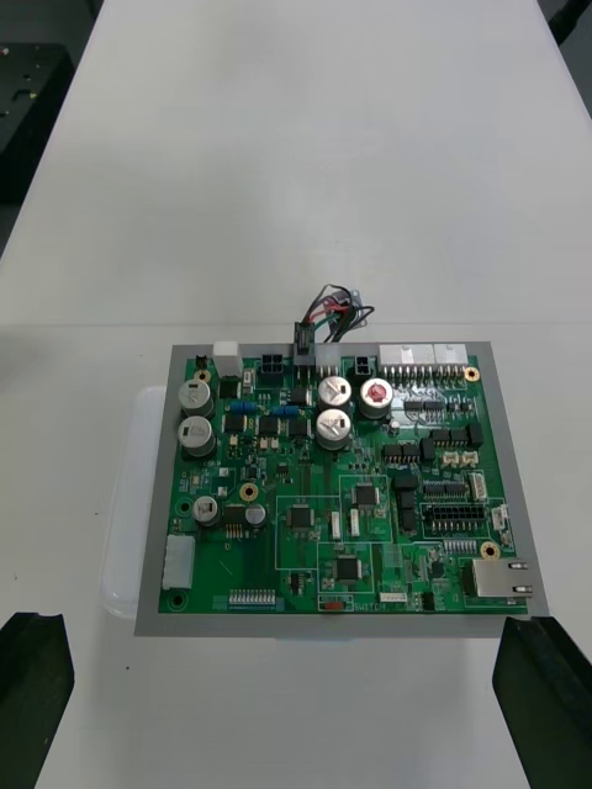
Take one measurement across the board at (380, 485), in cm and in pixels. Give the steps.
Real size ≈ 17.3 cm
Edges: (172, 485), (502, 485)
Size in pixels = 502 − 172 = 330 px
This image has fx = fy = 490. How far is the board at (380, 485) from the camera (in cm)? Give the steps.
Distance from the camera = focal length × real size ÷ size in pixels = 490 × 17.3 ÷ 330 = 25.7 cm
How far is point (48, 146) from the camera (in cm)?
63.5
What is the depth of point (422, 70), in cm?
69.5
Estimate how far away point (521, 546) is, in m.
0.235
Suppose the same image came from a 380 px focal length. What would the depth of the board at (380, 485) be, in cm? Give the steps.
Distance from the camera = focal length × real size ÷ size in pixels = 380 × 17.3 ÷ 330 = 19.9 cm
